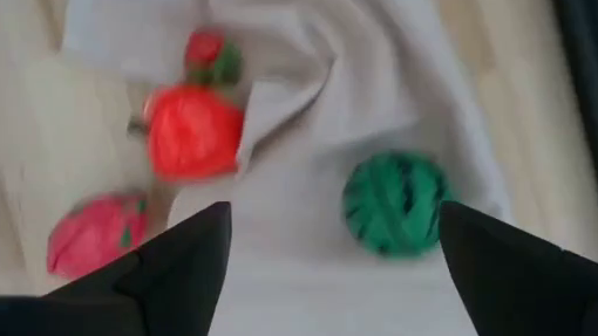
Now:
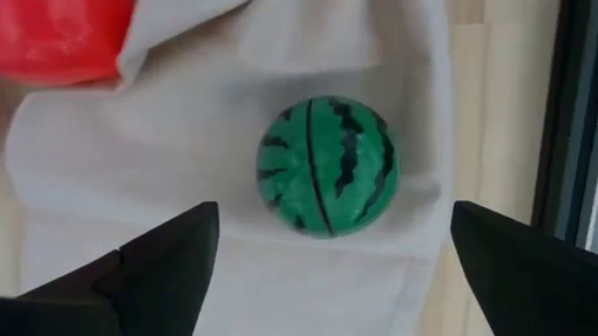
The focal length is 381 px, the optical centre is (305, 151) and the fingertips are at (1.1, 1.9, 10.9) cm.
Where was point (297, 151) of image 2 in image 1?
[368, 191]
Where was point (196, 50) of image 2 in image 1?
[287, 138]
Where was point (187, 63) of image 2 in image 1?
[282, 148]
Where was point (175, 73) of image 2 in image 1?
[275, 157]
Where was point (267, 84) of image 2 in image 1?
[340, 151]
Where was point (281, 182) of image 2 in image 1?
[364, 218]
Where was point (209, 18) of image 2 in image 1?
[290, 113]
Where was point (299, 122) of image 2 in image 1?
[367, 171]
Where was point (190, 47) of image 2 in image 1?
[283, 136]
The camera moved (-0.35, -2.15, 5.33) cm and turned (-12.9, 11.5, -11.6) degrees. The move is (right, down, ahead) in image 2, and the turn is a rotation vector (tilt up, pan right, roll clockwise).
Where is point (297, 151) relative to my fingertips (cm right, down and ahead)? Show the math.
In image 1: (368, 191)
Lens distortion: small
With the camera's turn undone = (368, 191) rotated by (12.9, -11.5, 11.6) degrees = (291, 109)
Shift in y = 109 - 151 = -42 px
Pixels from centre = 109 - 151 = -42 px
Depth = (focal length × move down - pixels from centre × move ahead) / shift = (381 × (-2.15) - (-42) × 5.33) / (-42) = (-819.15 - (-223.86)) / (-42) = -595.29 / (-42) = 14.2 cm
Right of the camera = (x - centre x) × depth / focal length = (297 - 305) × 14.2 / 381 = -0.3 cm
Down from the camera = (y - centre y) × depth / focal length = (151 - 151) × 14.2 / 381 = 0.0 cm
From the fingertips = (right, down, depth) - fingertips = (-0.3, 0.0, 14.2) - (1.1, 1.9, 10.9) = (-1.4, -1.9, 3.3) cm
Between the fingers? no
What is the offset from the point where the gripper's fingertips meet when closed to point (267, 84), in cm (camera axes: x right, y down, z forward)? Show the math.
In image 1: (340, 151)
Lens distortion: small
With the camera's turn undone = (340, 151) rotated by (12.9, -11.5, 11.6) degrees = (272, 63)
Shift in y = 63 - 84 = -21 px
Pixels from centre = 63 - 151 = -88 px
Depth = (focal length × move down - pixels from centre × move ahead) / shift = (381 × (-2.15) - (-88) × 5.33) / (-21) = (-819.15 - (-469.04)) / (-21) = -350.11 / (-21) = 16.7 cm
Right of the camera = (x - centre x) × depth / focal length = (267 - 305) × 16.7 / 381 = -1.7 cm
Down from the camera = (y - centre y) × depth / focal length = (84 - 151) × 16.7 / 381 = -2.9 cm
From the fingertips = (right, down, depth) - fingertips = (-1.7, -2.9, 16.7) - (1.1, 1.9, 10.9) = (-2.8, -4.8, 5.8) cm
Between the fingers? no
